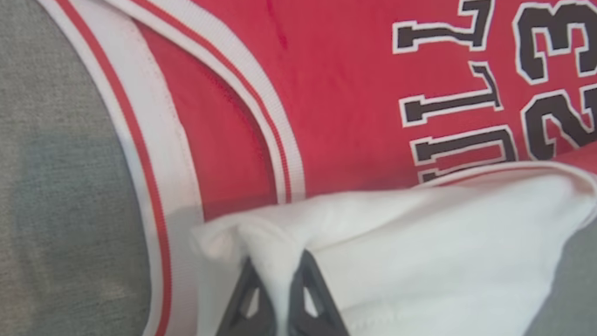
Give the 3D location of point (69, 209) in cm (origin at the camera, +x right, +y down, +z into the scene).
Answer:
(-7.7, 1.4, 14.3)

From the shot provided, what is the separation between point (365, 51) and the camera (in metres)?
0.19

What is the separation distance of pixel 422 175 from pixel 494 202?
76mm

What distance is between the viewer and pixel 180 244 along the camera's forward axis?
0.512 feet

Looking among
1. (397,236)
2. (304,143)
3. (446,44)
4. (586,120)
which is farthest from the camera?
(586,120)

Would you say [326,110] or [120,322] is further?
[326,110]

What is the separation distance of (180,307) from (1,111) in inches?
3.50

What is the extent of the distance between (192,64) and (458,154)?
13.0cm

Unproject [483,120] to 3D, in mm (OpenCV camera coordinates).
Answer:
(91, -23, 217)

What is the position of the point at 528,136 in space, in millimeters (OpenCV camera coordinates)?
(121, -16, 231)

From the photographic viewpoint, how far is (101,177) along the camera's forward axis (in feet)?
0.48

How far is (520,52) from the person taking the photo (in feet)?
0.75

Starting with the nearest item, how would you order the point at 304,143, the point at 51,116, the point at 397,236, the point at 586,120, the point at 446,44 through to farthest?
the point at 397,236, the point at 51,116, the point at 304,143, the point at 446,44, the point at 586,120

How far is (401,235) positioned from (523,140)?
0.495 feet

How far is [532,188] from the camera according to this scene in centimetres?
13.0

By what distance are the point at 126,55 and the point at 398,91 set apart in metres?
0.11

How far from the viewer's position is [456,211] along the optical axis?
120 millimetres

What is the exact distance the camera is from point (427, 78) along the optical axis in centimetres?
20.2

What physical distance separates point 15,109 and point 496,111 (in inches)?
8.18

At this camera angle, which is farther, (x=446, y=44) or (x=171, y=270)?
(x=446, y=44)

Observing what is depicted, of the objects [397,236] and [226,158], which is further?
[226,158]

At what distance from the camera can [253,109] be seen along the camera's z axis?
6.49 inches

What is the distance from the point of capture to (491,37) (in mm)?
220
